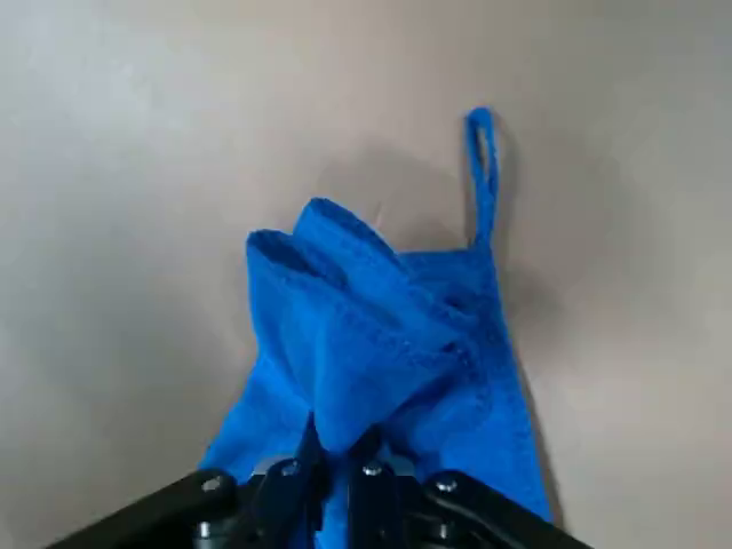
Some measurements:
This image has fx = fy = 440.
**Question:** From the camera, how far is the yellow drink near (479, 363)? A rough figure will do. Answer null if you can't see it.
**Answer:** null

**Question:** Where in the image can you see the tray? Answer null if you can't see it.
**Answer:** null

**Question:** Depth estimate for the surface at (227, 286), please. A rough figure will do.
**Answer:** Estimated at 18cm.

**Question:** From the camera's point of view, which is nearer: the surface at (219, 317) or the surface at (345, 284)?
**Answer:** That would be the surface at (345, 284).

